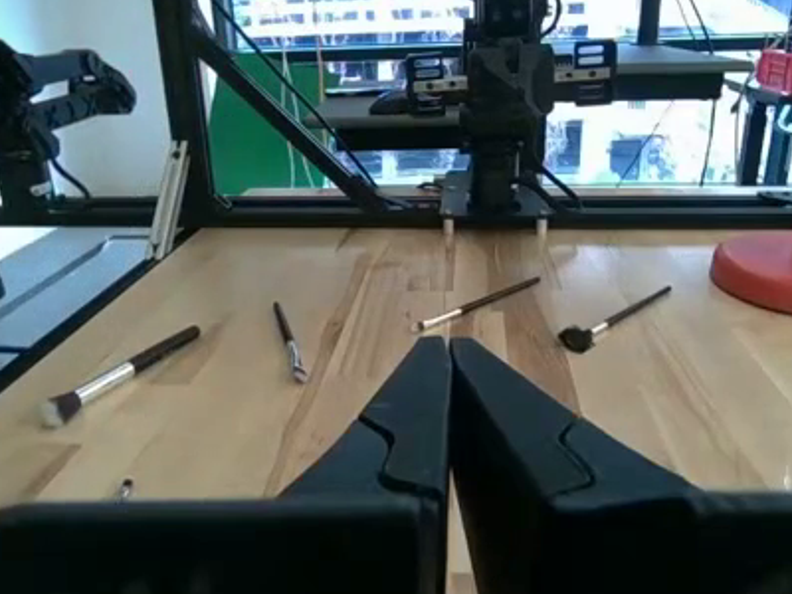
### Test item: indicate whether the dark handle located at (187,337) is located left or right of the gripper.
left

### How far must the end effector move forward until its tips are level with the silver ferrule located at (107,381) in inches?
11

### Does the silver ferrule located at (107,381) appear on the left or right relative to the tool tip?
left

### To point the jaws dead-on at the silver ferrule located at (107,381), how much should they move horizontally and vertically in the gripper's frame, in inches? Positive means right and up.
-8, -7

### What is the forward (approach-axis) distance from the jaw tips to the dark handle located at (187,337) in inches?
14

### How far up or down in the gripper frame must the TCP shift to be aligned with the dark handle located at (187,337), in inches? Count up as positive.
-7

